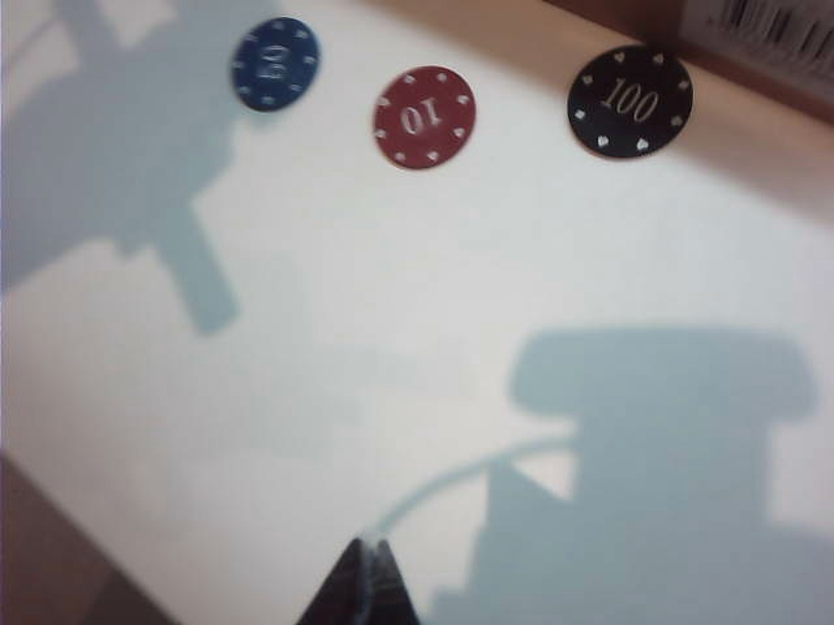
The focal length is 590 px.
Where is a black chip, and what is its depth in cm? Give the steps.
Pixel: (630, 100)
Edges: (630, 46), (630, 156)
Size in pixels = 156 - 46 = 110 px
Actual size ≈ 3.8 cm
Distance = focal length × actual size / size in pixels = 590 × 3.8 / 110 = 20.4 cm
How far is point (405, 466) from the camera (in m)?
0.196
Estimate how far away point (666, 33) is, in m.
0.184
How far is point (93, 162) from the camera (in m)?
0.257
